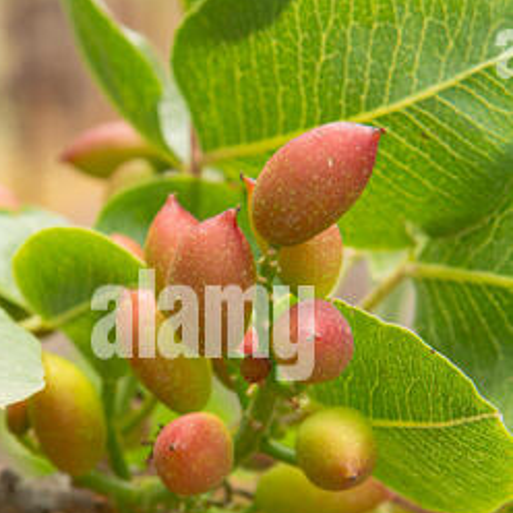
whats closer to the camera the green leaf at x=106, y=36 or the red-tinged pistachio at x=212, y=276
the red-tinged pistachio
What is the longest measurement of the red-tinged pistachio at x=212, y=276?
2.1 cm
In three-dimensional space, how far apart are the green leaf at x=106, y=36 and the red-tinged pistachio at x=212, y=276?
9.0 cm
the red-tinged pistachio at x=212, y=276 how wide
1.3 cm
